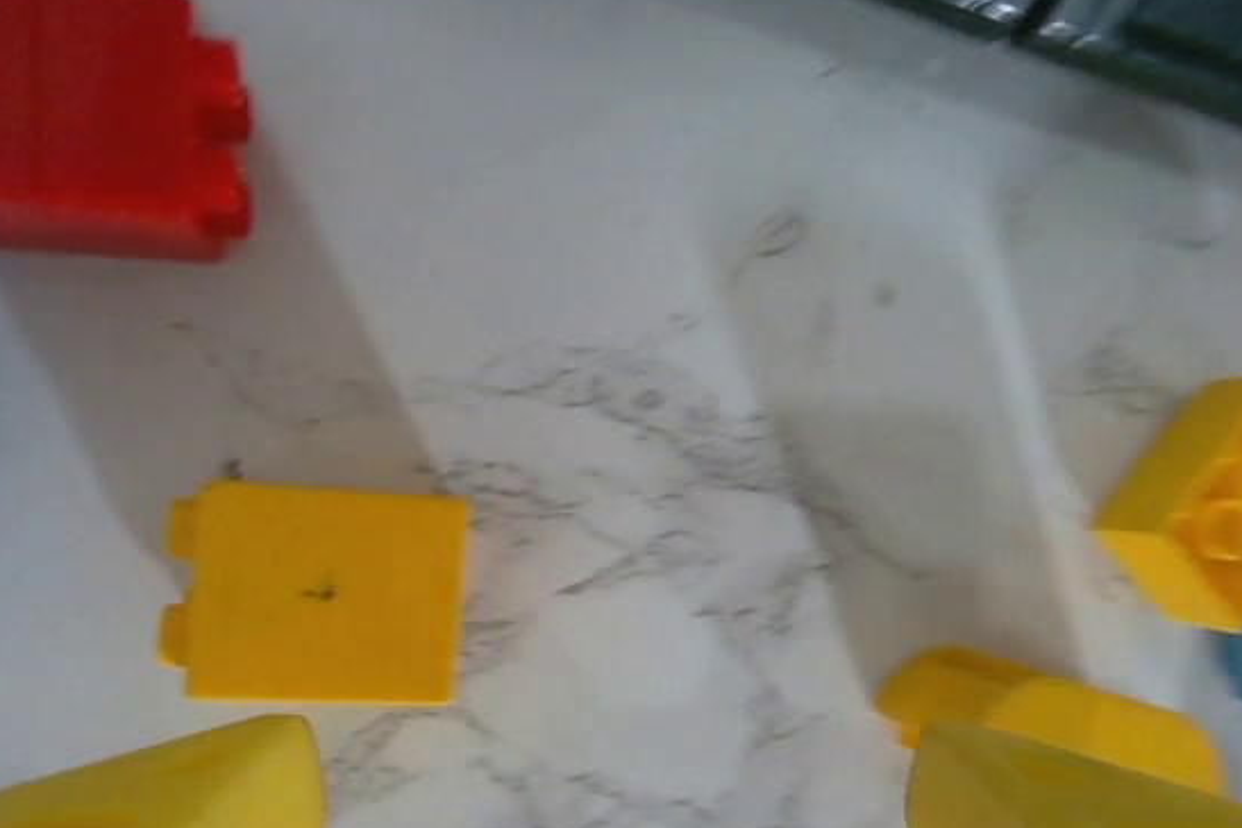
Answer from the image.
Sweeping the gripper from the image's left edge toward its right edge, which object does it meet first, the yellow brick @ (1229,495) or the yellow lego @ (325,590)?
The yellow lego
A horizontal scan of the image sees the yellow brick @ (1229,495) before the yellow lego @ (325,590). At which edge, left or right, does the scan finish?
Left
